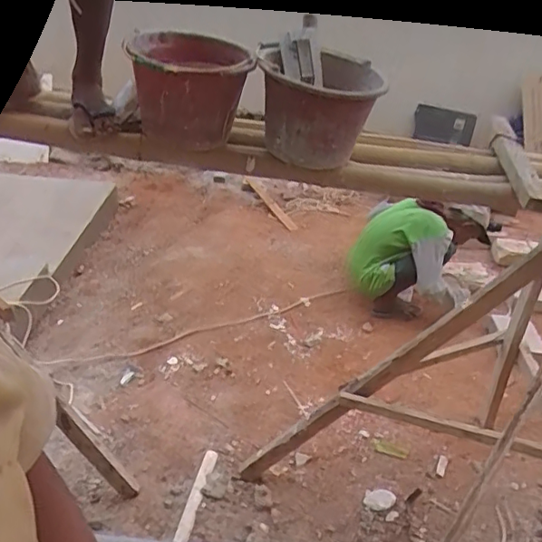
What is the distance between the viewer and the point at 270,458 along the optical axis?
6.733 ft

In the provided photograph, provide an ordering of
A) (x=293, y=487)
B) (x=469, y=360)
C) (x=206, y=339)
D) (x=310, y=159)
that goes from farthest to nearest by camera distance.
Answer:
(x=206, y=339)
(x=469, y=360)
(x=293, y=487)
(x=310, y=159)

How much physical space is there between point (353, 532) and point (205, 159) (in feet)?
4.380

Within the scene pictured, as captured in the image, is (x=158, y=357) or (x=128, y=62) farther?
(x=158, y=357)

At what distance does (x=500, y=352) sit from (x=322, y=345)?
848 millimetres

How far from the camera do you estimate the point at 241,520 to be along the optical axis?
1.874 m

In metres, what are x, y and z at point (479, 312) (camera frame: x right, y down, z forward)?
(0.610, 0.121, 1.665)

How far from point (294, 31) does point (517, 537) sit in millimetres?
1711

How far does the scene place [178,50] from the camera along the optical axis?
4.192ft

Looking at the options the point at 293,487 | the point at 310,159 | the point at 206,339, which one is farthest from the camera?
the point at 206,339

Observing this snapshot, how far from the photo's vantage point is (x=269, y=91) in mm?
1213

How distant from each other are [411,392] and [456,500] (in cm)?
69.4

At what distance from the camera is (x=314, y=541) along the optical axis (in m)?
1.839

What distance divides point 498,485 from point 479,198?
4.261 feet

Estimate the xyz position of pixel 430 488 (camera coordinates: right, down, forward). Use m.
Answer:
(0.566, 0.776, 2.020)

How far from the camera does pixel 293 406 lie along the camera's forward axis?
2.449 meters

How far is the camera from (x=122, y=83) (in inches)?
53.35

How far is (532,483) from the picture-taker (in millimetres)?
2104

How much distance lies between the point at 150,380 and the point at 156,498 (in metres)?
0.668

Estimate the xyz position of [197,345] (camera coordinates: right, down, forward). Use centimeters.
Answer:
(-35.5, 35.9, 272.4)

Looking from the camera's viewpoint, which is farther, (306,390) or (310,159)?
(306,390)

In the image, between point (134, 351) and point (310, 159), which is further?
point (134, 351)

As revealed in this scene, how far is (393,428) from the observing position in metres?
2.253
